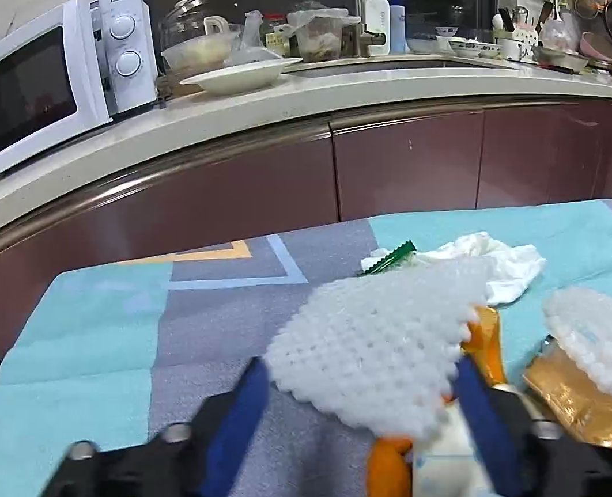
Subtracting the depth of pixel 584,406 from that of pixel 465,19 gives 1158 mm.
Out of pixel 608,120 and pixel 499,486, the one further from the camera is pixel 608,120.
Of pixel 594,344 and pixel 199,259, the more remote from the camera is pixel 199,259.
Pixel 521,35 sits 1065 mm from the camera.
The real-world distance between pixel 465,19 and pixel 521,35 is approximately 288 mm.
